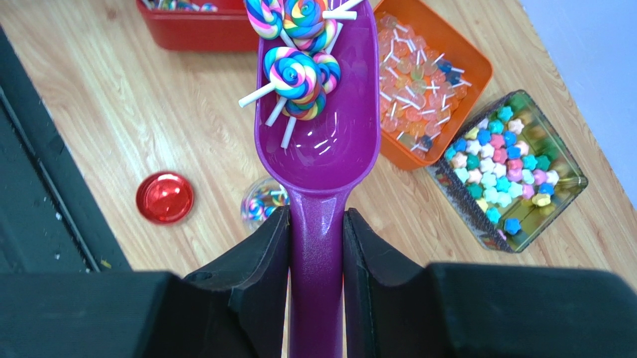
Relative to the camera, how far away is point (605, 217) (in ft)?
1.699

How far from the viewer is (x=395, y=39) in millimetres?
470

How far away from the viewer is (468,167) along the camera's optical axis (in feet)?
1.520

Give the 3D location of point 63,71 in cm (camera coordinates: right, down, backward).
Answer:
(-30.4, -12.9, -38.5)

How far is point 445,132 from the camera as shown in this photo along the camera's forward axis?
1.482 ft

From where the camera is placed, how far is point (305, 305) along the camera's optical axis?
0.125 m

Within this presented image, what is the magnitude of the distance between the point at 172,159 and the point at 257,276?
36.6 centimetres

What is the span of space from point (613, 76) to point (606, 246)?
265 millimetres

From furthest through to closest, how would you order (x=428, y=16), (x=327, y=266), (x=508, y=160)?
(x=508, y=160), (x=428, y=16), (x=327, y=266)

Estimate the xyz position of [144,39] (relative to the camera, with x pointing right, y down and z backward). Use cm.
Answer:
(-21.8, -17.8, -40.8)

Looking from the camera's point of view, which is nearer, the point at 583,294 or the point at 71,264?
the point at 583,294

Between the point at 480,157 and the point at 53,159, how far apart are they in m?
0.568

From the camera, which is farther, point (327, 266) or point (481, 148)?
point (481, 148)

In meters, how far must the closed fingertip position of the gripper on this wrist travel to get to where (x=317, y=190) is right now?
0.030

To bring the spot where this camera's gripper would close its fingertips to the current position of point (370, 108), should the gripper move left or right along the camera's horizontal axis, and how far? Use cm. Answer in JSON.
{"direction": "right", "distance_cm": 2.3}

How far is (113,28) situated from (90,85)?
8.1 cm

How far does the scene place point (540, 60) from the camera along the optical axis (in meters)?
0.529

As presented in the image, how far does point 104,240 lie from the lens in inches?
15.06

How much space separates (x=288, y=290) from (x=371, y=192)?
1.078ft

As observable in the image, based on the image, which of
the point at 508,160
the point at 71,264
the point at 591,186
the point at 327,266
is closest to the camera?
the point at 327,266

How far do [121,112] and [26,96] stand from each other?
0.356ft

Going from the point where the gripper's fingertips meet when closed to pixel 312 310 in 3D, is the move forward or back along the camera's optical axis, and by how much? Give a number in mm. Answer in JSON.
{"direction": "back", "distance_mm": 24}

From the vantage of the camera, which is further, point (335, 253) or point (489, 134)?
point (489, 134)

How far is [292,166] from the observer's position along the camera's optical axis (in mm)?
135

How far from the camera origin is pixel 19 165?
0.362m

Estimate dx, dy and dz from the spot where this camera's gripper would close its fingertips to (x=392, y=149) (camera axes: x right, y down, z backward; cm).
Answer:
(10.3, -5.4, -26.9)

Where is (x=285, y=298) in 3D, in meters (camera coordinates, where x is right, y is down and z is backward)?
(-0.011, 0.046, -0.121)
